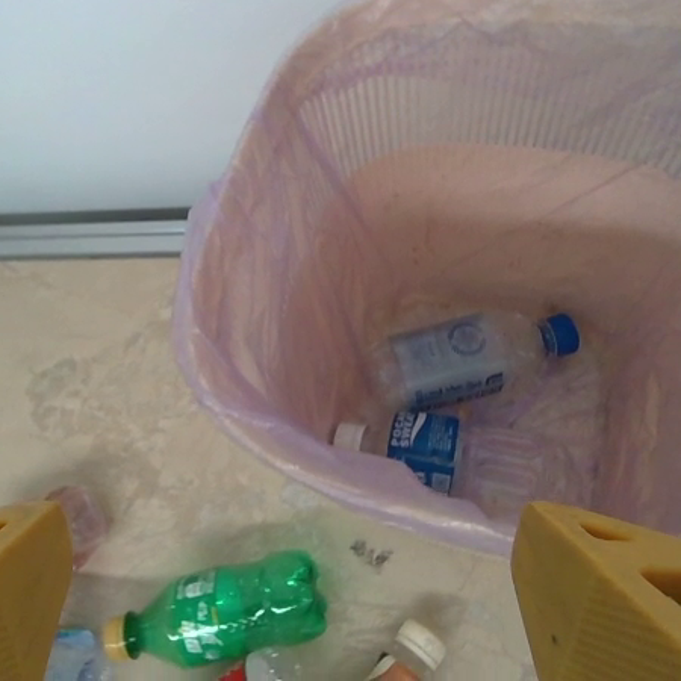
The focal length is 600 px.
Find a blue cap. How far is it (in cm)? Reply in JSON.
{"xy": [560, 336], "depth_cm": 46.1}
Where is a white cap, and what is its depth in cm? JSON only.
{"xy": [413, 636], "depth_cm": 40.1}
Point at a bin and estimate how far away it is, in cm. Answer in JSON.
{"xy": [534, 144], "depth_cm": 34.6}
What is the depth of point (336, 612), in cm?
44.4
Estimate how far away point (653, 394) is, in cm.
37.1
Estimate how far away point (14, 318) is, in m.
0.626
